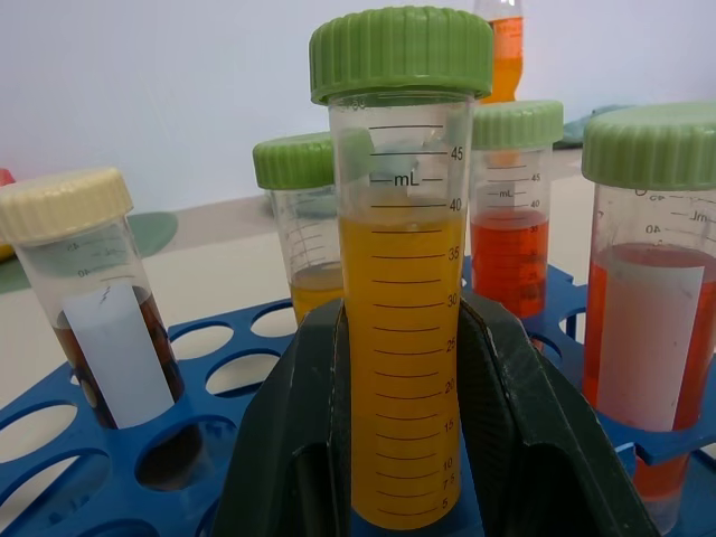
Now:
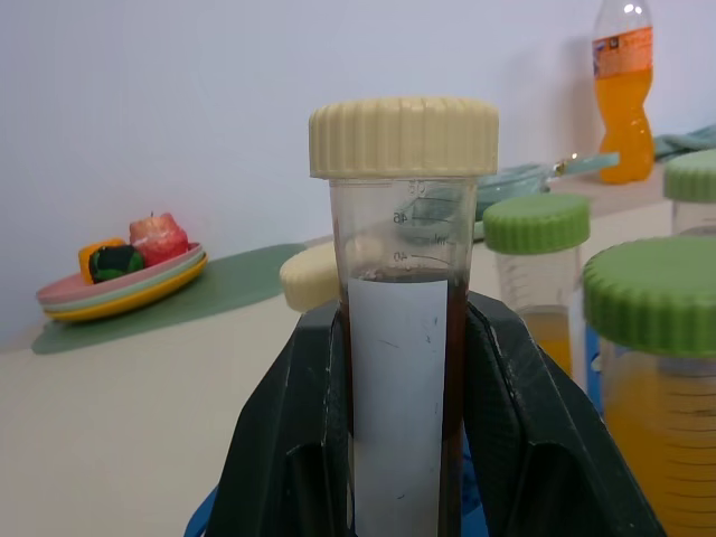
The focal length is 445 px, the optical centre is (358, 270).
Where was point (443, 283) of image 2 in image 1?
moved
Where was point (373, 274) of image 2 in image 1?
moved
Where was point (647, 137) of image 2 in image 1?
hidden
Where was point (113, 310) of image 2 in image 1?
out of view
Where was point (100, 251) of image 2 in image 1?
out of view
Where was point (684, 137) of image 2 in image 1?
hidden
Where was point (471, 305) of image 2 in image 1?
on the gripper
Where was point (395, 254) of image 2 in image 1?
moved
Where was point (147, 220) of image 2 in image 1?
out of view
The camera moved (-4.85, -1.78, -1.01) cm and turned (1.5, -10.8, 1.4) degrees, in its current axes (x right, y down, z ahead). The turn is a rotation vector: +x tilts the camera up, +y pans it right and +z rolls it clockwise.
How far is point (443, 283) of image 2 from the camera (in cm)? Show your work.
Match in image 1: it moved, so can't triangulate
Depth by eye ≈ 7.3 cm
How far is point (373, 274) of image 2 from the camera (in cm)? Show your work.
Match in image 1: it moved, so can't triangulate
Depth by eye ≈ 7.4 cm
